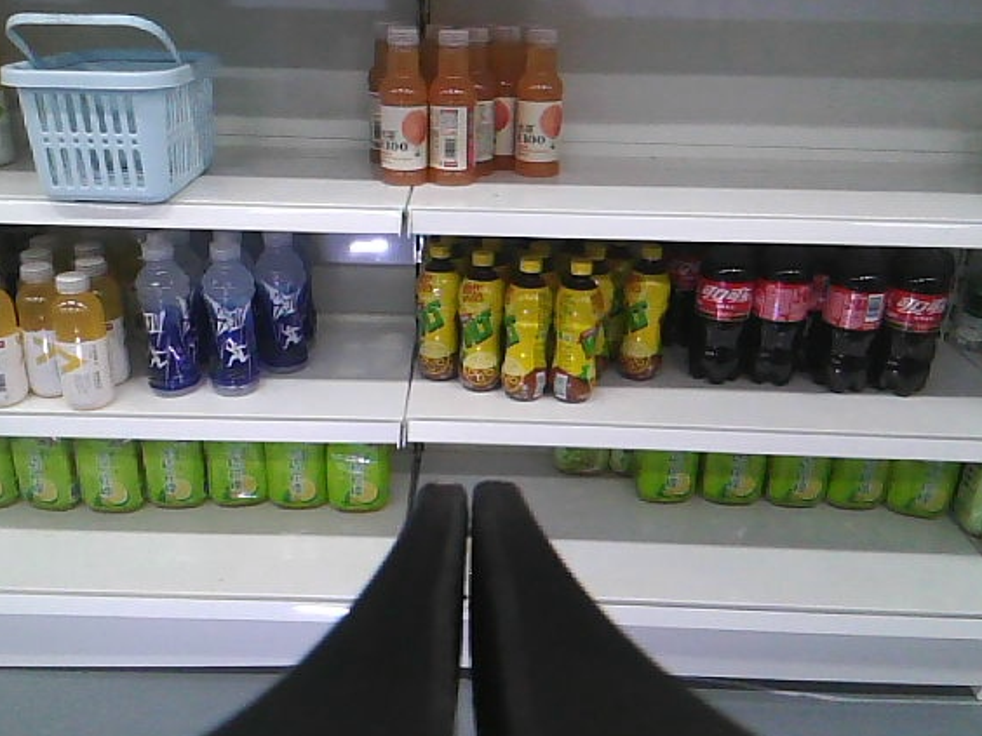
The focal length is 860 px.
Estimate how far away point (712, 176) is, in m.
1.246
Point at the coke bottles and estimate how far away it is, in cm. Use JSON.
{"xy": [819, 315], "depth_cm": 127.9}
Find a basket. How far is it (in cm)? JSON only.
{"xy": [110, 107], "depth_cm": 97.7}
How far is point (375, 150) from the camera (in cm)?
128.1
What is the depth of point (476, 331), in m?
1.222
